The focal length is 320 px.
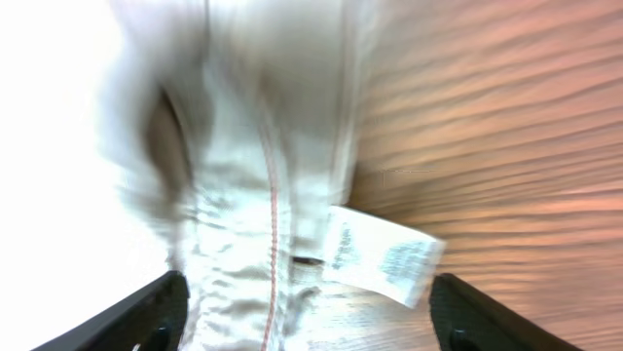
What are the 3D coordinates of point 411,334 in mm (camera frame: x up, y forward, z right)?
(-95, 186, 61)

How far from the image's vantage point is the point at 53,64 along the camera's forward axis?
0.150 m

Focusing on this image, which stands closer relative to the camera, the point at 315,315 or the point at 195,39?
the point at 195,39

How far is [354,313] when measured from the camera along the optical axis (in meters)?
0.183

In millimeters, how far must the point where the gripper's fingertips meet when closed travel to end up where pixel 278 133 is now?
82

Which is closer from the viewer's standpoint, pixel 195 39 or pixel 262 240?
pixel 195 39

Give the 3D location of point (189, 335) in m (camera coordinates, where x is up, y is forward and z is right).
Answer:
(-0.098, 0.191, -0.073)

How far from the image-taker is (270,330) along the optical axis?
18.8cm

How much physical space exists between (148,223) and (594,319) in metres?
0.256

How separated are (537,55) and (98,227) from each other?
238mm

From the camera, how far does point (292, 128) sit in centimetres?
15.3

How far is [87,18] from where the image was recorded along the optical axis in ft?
0.470

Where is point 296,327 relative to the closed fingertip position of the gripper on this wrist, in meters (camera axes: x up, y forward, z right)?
(-0.056, 0.092, -0.007)

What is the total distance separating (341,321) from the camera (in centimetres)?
18.5

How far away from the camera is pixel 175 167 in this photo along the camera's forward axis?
6.40 inches

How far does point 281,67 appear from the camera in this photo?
5.76 inches

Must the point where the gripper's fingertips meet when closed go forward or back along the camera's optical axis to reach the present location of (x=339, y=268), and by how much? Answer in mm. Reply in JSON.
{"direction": "forward", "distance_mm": 54}

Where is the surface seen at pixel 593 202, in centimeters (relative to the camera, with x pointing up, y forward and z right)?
(-1.4, 15.9, 14.5)

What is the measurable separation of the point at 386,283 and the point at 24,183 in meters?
0.196

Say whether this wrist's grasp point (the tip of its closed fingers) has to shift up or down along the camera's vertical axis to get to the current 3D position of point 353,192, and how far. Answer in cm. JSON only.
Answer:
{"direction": "up", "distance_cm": 2.5}

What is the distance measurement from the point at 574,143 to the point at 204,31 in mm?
183

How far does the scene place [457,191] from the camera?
0.525 feet

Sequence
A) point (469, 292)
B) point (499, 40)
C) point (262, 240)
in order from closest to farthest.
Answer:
1. point (469, 292)
2. point (499, 40)
3. point (262, 240)

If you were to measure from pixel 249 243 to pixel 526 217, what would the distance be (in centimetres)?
14.6

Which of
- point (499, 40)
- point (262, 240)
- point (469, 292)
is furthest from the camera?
point (262, 240)

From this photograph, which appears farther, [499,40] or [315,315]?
[315,315]

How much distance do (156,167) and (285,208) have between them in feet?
0.230
